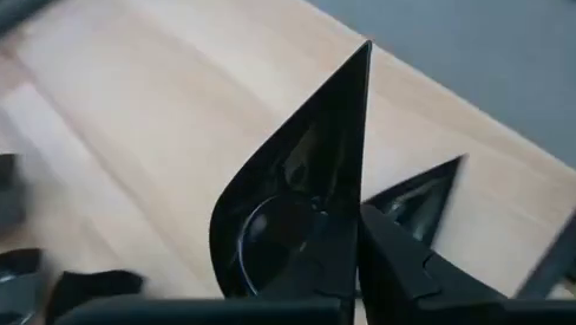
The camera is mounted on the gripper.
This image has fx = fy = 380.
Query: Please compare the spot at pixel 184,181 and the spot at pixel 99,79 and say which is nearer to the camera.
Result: the spot at pixel 184,181
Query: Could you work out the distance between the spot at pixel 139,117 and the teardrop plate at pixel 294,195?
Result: 191 mm
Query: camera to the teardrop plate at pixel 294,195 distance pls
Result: 121 mm
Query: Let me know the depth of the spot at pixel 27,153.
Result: 493 mm
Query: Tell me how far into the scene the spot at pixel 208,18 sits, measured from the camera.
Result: 307 mm
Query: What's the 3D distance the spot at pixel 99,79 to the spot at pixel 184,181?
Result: 118 mm
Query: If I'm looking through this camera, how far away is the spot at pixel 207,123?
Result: 263 mm
